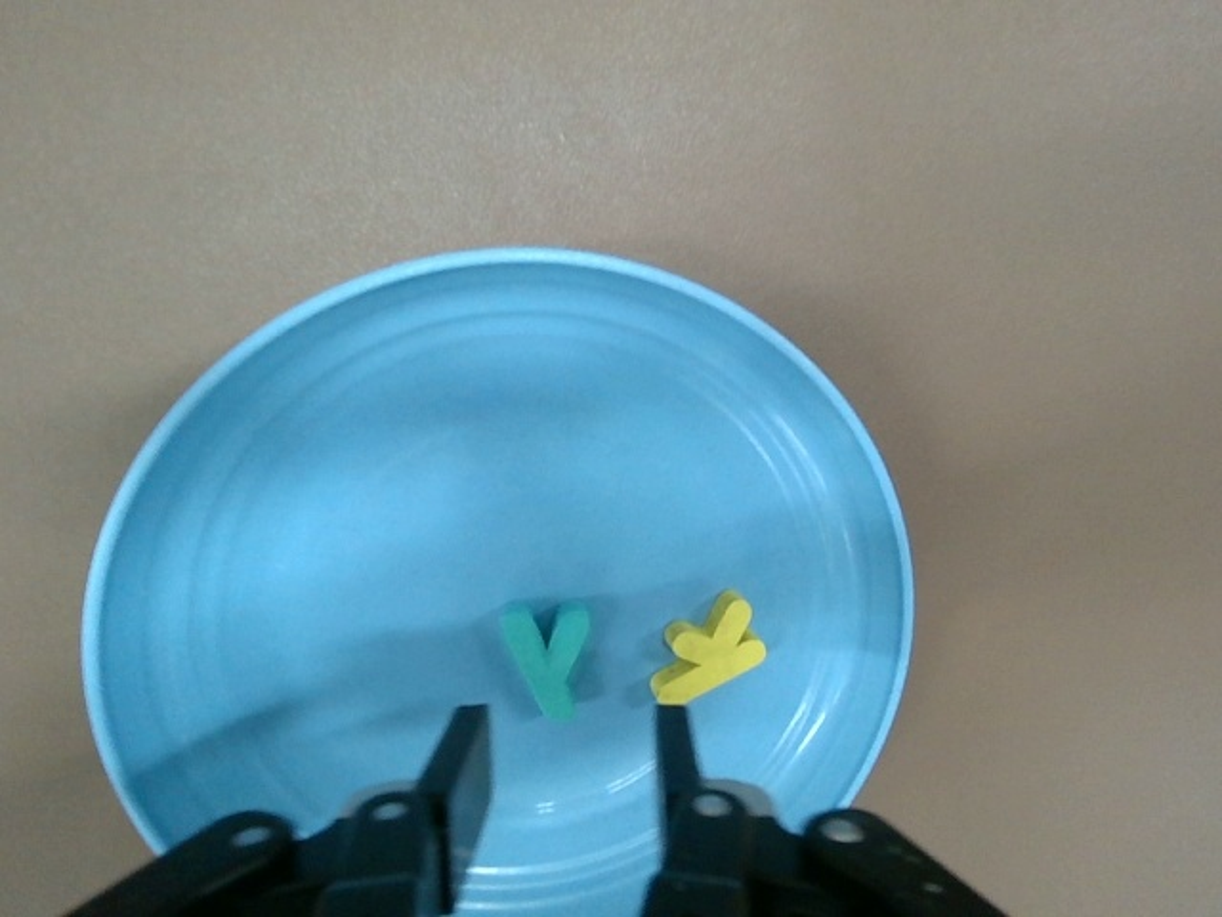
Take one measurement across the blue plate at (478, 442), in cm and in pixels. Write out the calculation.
Actual size: about 19.0 cm
Opposite edges: (88, 582), (911, 582)
Size in pixels = 911 - 88 = 823 px
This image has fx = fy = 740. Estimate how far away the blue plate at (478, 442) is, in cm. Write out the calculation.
Depth = focal length * actual size / size in pixels = 740 * 19.0 / 823 = 17.1 cm
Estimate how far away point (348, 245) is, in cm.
17.2
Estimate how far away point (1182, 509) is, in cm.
23.2
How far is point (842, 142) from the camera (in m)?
0.19
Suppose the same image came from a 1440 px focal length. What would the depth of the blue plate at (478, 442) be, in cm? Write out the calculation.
Depth = focal length * actual size / size in pixels = 1440 * 19.0 / 823 = 33.2 cm
